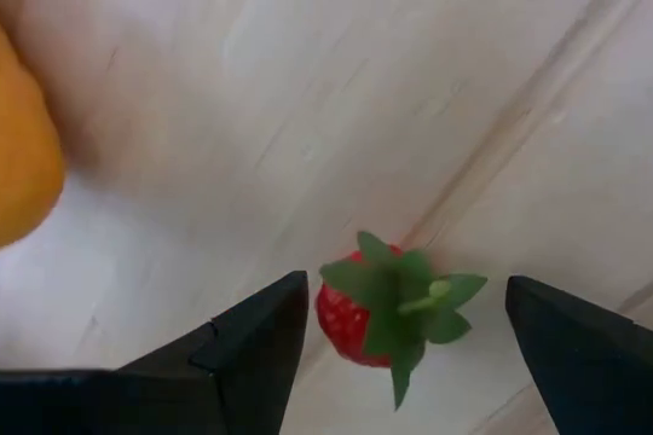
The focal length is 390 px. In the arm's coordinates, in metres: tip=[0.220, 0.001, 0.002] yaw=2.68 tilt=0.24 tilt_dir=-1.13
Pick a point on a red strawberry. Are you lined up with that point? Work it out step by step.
Red strawberry: pixel (342, 318)
Going straight down, the gripper lands at: (410, 289)
Offset right in the picture ≈ -0.015 m
Offset up in the picture ≈ -0.003 m
Picture right, in the arm's axes = (cos(yaw), sin(yaw)) = (cos(2.68), sin(2.68)) = (-0.895, 0.445)
Picture up, in the arm's axes = (-sin(yaw), cos(yaw)) = (-0.445, -0.895)
Move = offset right · picture right + offset up · picture up = -0.015 · (-0.895, 0.445) + (-0.003) · (-0.445, -0.895) = (0.015, -0.004) m
Target = tip + move = (0.220, 0.001) + (0.015, -0.004) = (0.235, -0.003) m
Distance to move = √(0.015² + (-0.004)²) = 0.016 m
Lined up (within 0.02 m)? 0.016 < 0.02, so yes
